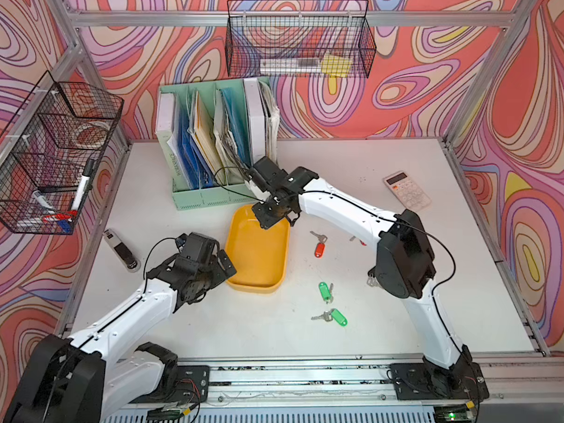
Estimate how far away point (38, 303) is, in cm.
81.2
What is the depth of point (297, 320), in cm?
84.5
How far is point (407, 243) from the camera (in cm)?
59.6
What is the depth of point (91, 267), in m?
0.935
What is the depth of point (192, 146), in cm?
91.9
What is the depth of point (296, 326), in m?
0.836
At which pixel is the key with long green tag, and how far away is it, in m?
(326, 291), 0.889 m
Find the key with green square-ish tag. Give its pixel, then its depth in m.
(334, 314), 0.847 m
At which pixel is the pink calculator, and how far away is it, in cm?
(402, 183), 108.8 cm
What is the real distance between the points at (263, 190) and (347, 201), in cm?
20.9
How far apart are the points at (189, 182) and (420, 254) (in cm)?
66.7
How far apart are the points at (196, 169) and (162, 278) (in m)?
0.433
